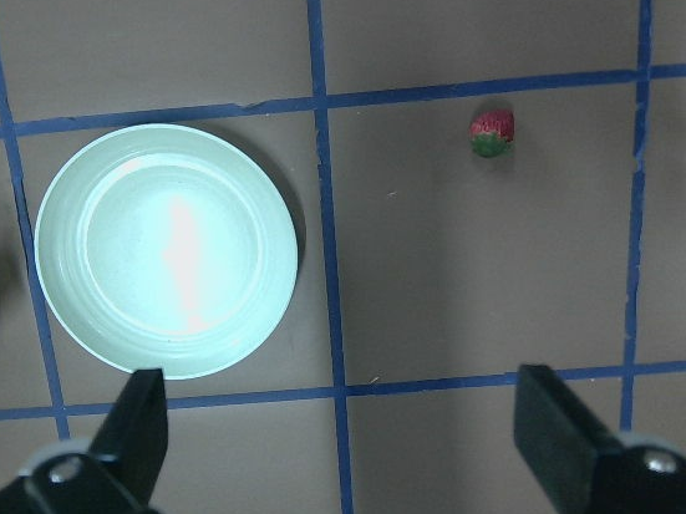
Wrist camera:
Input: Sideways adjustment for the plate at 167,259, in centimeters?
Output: left 12.0 cm
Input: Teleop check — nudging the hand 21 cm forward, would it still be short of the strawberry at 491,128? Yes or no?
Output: yes
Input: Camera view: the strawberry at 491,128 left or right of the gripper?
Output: right
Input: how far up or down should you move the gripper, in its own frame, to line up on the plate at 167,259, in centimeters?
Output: down 3.9 cm
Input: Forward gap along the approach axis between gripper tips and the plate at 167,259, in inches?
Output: roughly 11.5 in
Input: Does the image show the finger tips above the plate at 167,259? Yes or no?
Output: no
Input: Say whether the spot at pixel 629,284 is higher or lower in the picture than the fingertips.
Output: higher
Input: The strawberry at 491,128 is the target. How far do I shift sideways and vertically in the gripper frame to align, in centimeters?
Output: right 12.0 cm / up 6.2 cm
